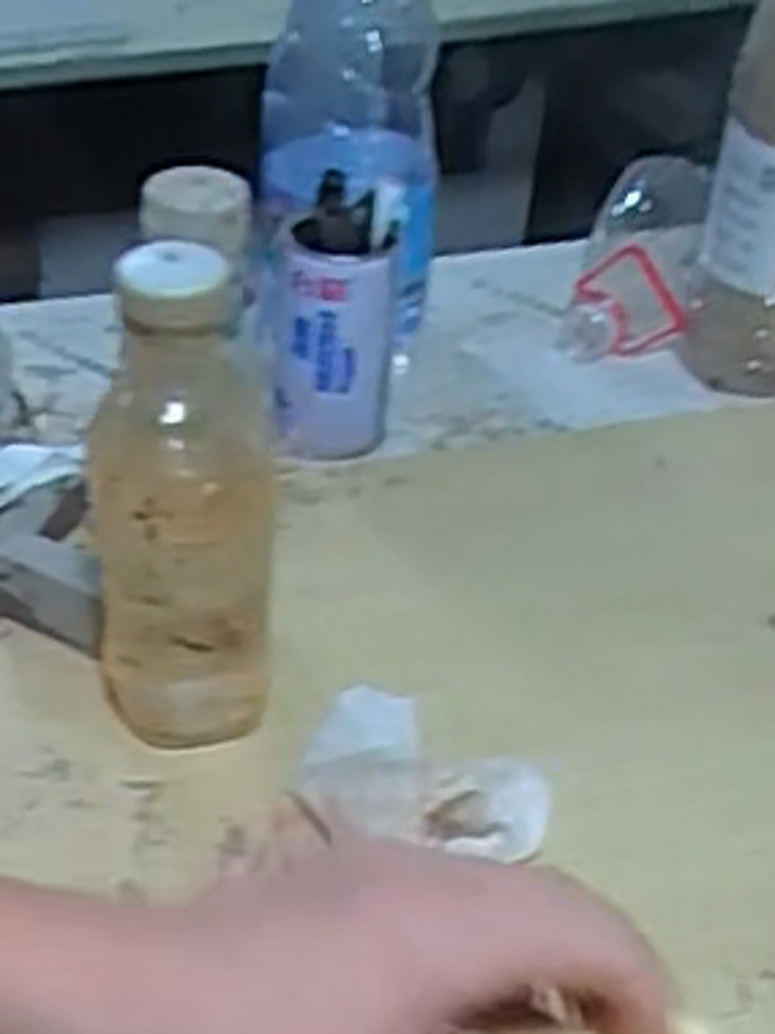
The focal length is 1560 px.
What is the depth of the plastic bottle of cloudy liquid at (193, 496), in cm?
62.1
